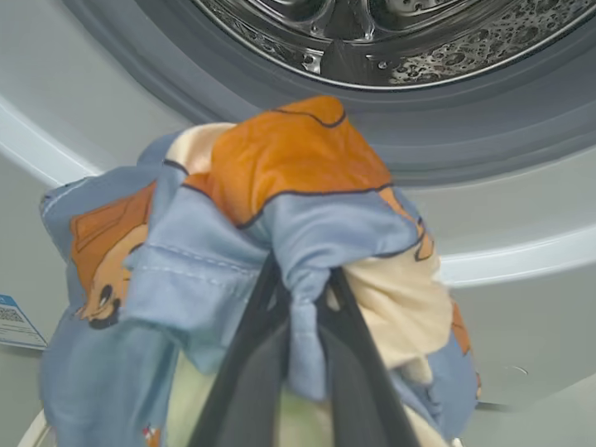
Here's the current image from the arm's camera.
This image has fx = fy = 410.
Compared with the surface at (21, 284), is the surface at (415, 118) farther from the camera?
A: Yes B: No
B: No

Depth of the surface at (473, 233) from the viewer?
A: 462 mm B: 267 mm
B: 267 mm

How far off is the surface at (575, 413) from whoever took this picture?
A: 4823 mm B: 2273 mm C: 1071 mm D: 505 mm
D: 505 mm

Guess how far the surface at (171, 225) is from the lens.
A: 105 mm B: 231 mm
A: 105 mm

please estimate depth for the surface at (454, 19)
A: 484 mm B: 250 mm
A: 484 mm

